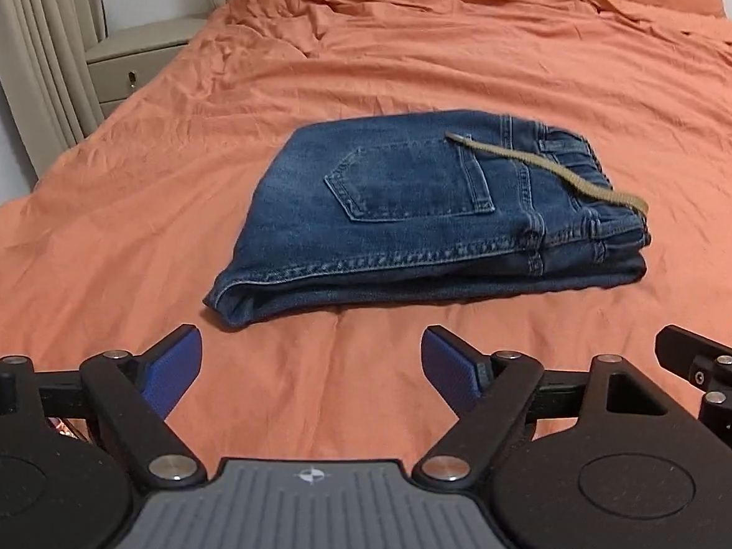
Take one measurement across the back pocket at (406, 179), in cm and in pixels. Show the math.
Physical size ~ 13.5 cm
Endpoints: (329, 187), (482, 173)
Size in the image = sqrt((482 - 329)**2 + (187 - 173)**2) = 154 px
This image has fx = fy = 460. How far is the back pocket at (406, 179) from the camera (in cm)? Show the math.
Depth = focal length * physical size / size in the image = 460 * 13.5 / 154 = 40.3 cm
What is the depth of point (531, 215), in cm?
31.2
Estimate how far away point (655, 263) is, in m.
0.319
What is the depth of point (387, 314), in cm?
31.7
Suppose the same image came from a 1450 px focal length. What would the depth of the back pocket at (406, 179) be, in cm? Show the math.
Depth = focal length * physical size / size in the image = 1450 * 13.5 / 154 = 127.1 cm
